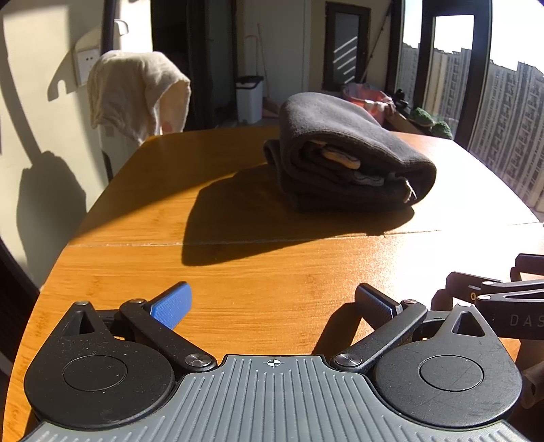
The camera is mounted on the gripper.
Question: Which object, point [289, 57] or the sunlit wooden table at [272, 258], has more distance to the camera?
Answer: Point [289, 57].

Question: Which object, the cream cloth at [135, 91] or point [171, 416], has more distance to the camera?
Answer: The cream cloth at [135, 91].

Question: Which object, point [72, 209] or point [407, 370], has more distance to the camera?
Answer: Point [72, 209].

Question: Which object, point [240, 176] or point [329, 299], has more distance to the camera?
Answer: Point [240, 176].

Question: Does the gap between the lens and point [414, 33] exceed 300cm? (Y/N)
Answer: N.

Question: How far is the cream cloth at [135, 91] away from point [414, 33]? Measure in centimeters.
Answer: Approx. 242.7cm.

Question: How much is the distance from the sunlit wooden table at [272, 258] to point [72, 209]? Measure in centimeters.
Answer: Approx. 59.3cm.

